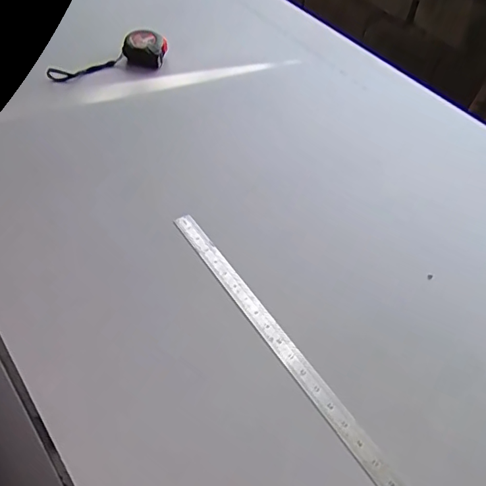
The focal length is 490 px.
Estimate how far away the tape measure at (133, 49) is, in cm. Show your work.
Edge pixels: (47, 68), (168, 50)
True span ≈ 26.1 cm
Span in the image = √((168 - 47)² + (68 - 50)²) = 122 px
Distance from the camera = focal length · true span / span in the image = 490 · 26.1 / 122 = 104.8 cm
